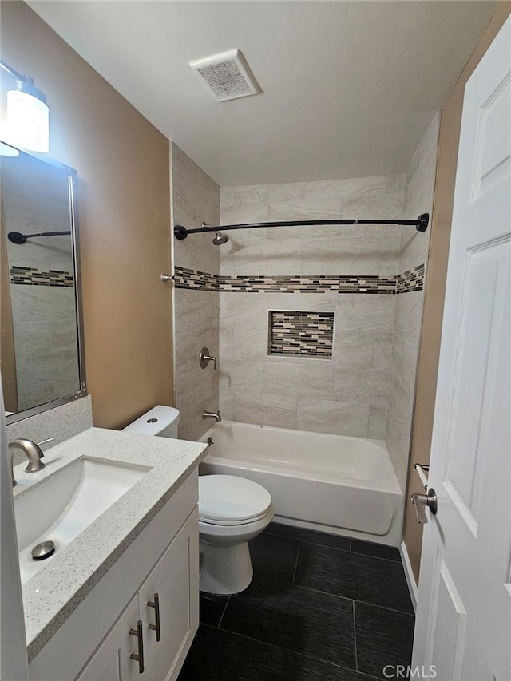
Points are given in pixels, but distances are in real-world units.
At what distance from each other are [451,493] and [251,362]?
2015 mm

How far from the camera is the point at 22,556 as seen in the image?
32.8 inches

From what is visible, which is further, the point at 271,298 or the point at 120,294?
the point at 271,298

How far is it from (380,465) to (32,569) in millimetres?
2129

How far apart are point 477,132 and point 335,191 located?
1794 mm

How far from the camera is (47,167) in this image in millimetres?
1080

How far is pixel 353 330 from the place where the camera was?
240cm

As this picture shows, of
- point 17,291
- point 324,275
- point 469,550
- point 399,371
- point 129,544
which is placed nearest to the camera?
point 469,550

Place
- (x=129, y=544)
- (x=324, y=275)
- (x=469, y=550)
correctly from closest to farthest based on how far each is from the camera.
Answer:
(x=469, y=550)
(x=129, y=544)
(x=324, y=275)

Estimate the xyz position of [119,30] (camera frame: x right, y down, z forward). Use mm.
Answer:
(-479, -1090, 1051)

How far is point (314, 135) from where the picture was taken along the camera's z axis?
1.70 m

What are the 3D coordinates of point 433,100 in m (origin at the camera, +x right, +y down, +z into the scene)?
(0.83, -1.12, 1.39)

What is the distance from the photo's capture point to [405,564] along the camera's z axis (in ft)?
5.53

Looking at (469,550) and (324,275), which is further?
(324,275)

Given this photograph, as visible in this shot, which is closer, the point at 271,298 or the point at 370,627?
the point at 370,627

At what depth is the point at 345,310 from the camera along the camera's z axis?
2.40 metres

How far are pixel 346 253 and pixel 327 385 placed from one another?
1080mm

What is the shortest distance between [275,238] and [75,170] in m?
1.58

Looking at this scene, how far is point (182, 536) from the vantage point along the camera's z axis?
1.04 meters

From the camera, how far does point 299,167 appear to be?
2.11 metres

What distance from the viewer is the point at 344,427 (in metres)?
2.50

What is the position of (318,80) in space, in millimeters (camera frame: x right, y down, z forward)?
(271, -1111, 1274)

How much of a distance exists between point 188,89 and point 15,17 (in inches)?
24.0
